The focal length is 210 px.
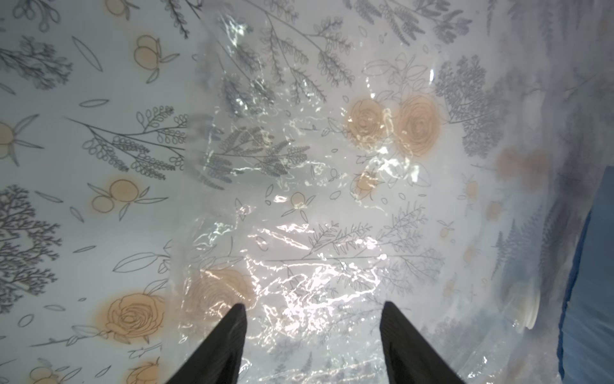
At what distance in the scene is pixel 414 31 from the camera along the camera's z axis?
135 millimetres

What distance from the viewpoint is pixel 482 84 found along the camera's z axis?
161 millimetres

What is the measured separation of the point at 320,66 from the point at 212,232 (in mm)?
108

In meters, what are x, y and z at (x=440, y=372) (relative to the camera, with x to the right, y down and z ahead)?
(0.036, 0.048, 0.060)

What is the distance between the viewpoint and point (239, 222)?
0.13 m

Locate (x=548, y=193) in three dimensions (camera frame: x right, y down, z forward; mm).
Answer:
(238, 3, 214)

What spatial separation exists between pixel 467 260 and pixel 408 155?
0.12 meters

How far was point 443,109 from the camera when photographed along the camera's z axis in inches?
6.08

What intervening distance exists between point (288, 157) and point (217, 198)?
0.05 meters

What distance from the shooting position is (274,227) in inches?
5.24

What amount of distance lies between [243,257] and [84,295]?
0.257 feet

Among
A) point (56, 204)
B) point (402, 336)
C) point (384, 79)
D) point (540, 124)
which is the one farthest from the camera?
point (540, 124)

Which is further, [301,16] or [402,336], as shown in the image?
[301,16]

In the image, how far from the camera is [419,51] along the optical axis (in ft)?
0.46

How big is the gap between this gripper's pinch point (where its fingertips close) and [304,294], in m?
0.06

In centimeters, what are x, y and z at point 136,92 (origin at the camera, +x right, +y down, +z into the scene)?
(-8.0, -4.2, 9.9)

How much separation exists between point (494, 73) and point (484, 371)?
29.3 cm

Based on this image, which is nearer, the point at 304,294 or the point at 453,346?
the point at 304,294

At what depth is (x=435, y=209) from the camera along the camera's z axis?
17.2cm

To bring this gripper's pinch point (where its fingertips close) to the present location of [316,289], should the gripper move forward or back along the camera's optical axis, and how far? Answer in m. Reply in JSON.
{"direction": "forward", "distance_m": 0.057}

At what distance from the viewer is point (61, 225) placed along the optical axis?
0.10m

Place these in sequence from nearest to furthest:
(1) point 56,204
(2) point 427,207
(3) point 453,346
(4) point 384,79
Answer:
(1) point 56,204 → (4) point 384,79 → (2) point 427,207 → (3) point 453,346

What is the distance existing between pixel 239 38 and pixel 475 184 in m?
0.20

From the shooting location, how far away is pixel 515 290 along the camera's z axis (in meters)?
0.23

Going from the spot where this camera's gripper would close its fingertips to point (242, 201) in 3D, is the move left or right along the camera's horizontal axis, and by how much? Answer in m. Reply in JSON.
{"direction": "left", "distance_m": 0.039}

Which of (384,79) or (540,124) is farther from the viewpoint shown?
(540,124)

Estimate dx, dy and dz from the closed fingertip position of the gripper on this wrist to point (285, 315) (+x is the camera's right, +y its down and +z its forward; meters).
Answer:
(-0.017, 0.030, 0.053)
